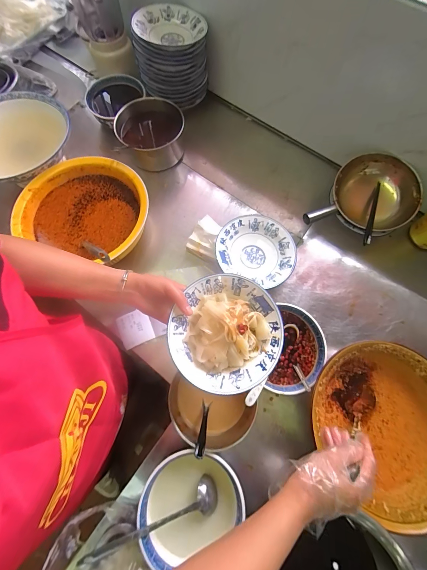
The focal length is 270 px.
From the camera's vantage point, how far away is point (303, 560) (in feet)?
2.19

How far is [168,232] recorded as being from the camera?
75.4cm

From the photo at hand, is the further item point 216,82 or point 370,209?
point 216,82

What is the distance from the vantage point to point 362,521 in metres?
0.46

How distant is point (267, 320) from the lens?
50.1cm

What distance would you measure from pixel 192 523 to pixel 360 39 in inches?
39.56

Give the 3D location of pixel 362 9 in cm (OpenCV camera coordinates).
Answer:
(28.9, -54.1, 44.3)

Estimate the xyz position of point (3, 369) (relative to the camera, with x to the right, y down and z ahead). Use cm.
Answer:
(-16.8, 6.3, 23.1)

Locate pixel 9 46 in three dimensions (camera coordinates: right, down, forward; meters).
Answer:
(-0.690, -0.817, 0.816)

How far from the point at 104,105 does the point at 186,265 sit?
2.175 feet

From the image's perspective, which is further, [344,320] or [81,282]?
[344,320]

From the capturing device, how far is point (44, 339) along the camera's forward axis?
0.913 ft

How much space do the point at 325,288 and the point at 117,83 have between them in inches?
34.73

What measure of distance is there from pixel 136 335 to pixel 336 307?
0.50 metres

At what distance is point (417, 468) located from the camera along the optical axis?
1.843ft

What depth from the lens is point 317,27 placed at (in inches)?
20.40

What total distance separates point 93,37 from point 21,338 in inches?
35.25

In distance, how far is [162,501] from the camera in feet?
1.89

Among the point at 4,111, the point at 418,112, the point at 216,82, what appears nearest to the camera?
the point at 418,112

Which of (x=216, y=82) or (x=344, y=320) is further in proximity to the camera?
(x=216, y=82)

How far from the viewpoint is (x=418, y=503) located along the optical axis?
523 millimetres

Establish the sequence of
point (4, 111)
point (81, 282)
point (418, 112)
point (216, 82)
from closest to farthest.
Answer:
point (81, 282) → point (418, 112) → point (4, 111) → point (216, 82)

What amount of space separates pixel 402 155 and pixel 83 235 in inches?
32.97
